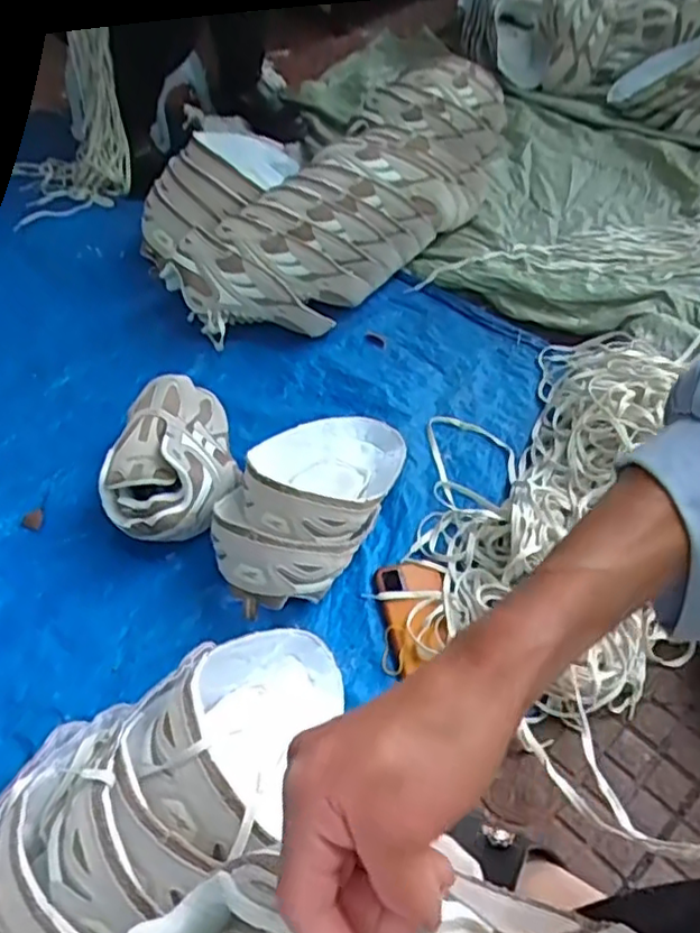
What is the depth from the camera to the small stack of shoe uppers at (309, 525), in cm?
85.3
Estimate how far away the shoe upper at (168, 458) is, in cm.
90.4
